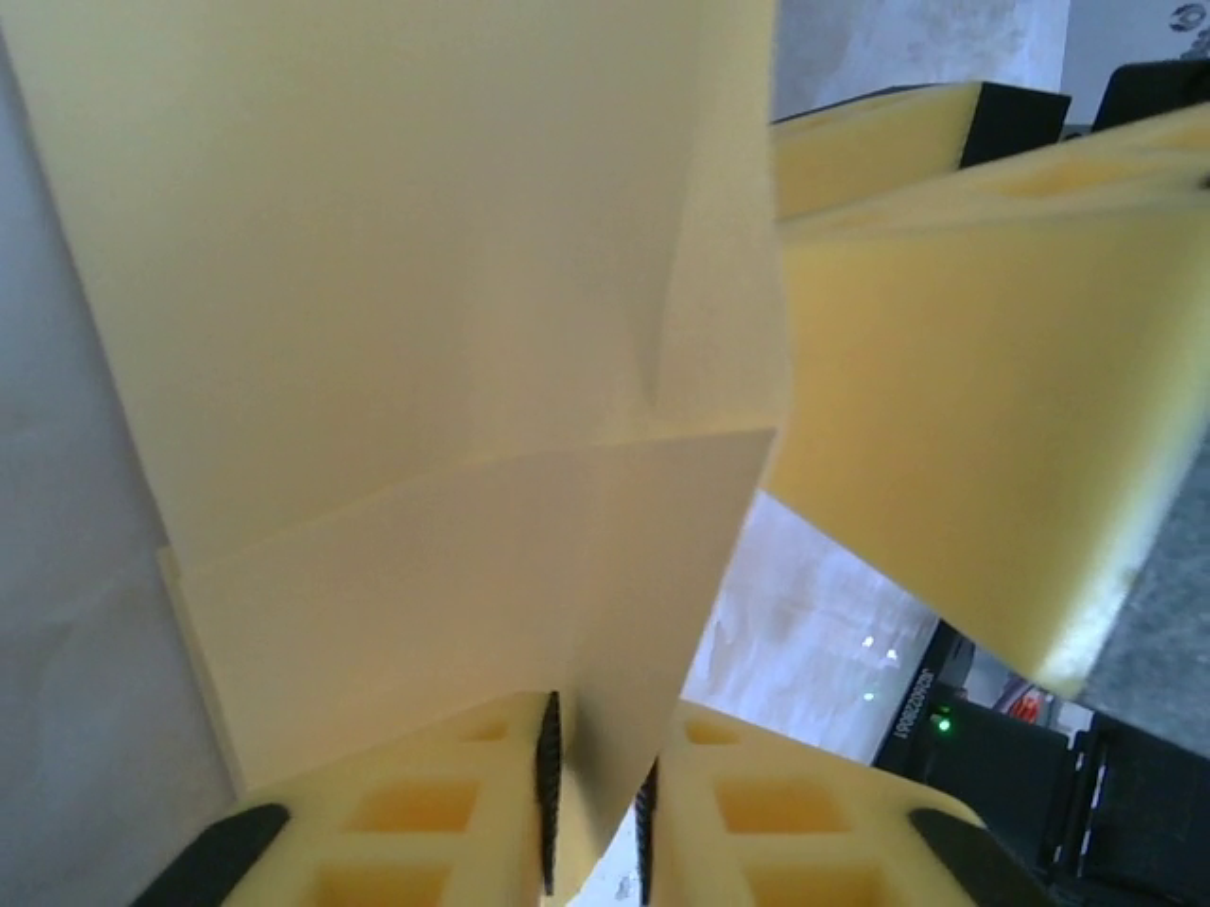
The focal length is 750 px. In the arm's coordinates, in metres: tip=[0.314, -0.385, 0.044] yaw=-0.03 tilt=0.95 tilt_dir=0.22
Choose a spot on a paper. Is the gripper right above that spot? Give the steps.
Paper: at (435, 341)
Where the gripper would land: (598, 730)
Offset right in the image ≈ -0.005 m
Offset up in the image ≈ 0.048 m
Image right, in the arm's axes = (cos(yaw), sin(yaw)) = (cos(-0.03), sin(-0.03)) = (1.000, -0.030)
Image up, in the arm's axes = (-sin(yaw), cos(yaw)) = (0.030, 1.000)
Move = offset right * image right + offset up * image up = -0.005 * (1.000, -0.030) + 0.048 * (0.030, 1.000) = (-0.004, 0.048) m
Goal = tip + move = (0.314, -0.385) + (-0.004, 0.048) = (0.310, -0.337) m
Distance to move = sqrt((-0.004)^2 + 0.048^2) = 0.048 m
Lined up (within 0.02 m)? 0.048 >= 0.02, so no
